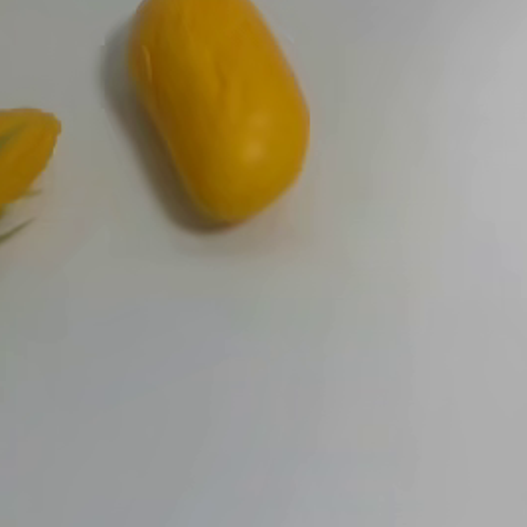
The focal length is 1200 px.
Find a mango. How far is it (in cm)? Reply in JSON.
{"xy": [212, 75], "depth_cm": 46.1}
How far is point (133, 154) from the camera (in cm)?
49.6
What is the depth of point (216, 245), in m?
0.467
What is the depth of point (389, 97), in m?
0.518
